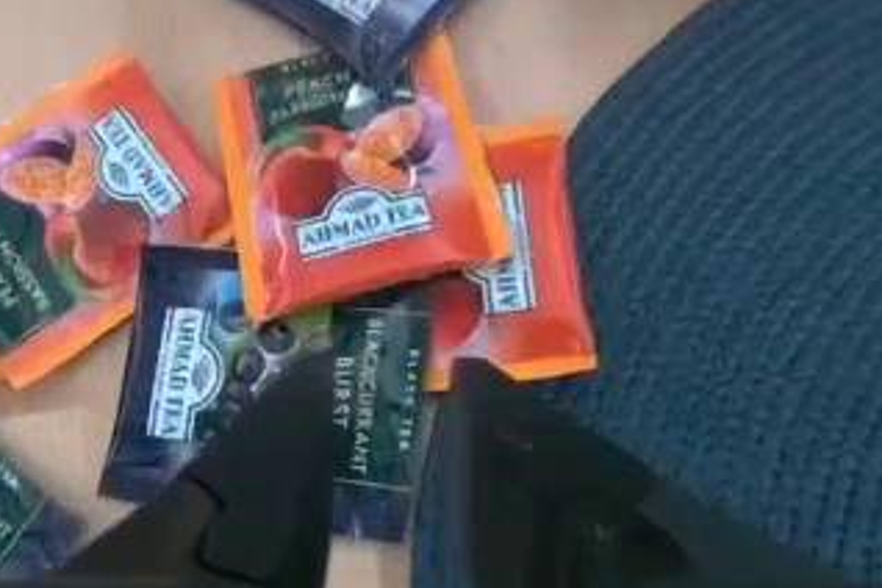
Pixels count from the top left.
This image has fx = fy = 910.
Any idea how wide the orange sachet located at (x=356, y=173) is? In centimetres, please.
About 6.3 centimetres.
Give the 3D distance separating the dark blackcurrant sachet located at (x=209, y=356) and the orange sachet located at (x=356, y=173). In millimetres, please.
About 58 millimetres.
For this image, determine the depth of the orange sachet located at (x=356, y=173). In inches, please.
About 8.9 inches.
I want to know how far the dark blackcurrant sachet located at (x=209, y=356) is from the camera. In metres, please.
About 0.221 metres.
